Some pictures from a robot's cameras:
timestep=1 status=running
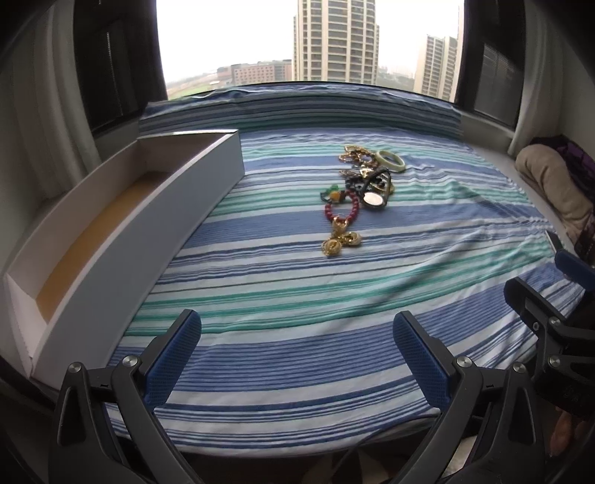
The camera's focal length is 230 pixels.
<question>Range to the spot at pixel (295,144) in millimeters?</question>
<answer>556</answer>
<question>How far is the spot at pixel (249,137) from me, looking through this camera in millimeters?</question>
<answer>605</answer>
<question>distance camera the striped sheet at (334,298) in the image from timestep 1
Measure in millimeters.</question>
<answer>260</answer>
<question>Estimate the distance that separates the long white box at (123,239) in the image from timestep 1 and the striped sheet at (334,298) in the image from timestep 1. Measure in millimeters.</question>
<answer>254</answer>
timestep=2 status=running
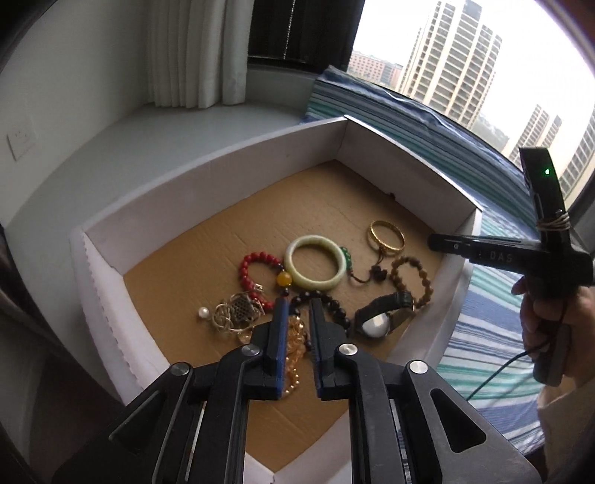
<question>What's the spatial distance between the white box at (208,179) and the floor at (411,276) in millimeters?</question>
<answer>306</answer>
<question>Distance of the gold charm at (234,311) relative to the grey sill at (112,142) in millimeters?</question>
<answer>596</answer>
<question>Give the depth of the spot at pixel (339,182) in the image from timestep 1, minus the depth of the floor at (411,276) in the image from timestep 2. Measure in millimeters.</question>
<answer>124</answer>
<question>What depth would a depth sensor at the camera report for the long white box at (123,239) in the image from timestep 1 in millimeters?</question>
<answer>206</answer>
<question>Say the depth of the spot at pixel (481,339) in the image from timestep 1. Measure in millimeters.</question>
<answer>201</answer>
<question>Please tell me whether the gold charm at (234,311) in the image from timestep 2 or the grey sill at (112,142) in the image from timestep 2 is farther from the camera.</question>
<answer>grey sill</answer>
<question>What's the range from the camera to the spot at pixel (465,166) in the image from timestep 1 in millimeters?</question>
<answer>520</answer>
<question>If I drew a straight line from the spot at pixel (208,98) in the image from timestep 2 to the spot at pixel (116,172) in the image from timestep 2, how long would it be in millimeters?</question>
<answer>362</answer>
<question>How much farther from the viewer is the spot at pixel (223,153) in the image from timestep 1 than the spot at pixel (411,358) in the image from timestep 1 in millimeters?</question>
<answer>273</answer>
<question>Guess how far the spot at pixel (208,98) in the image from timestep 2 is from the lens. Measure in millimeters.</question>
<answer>545</answer>
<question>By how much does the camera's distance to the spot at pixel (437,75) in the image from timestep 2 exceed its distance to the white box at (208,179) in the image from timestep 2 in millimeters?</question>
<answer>241</answer>
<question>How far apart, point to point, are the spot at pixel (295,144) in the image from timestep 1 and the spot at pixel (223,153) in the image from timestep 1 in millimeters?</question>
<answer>257</answer>
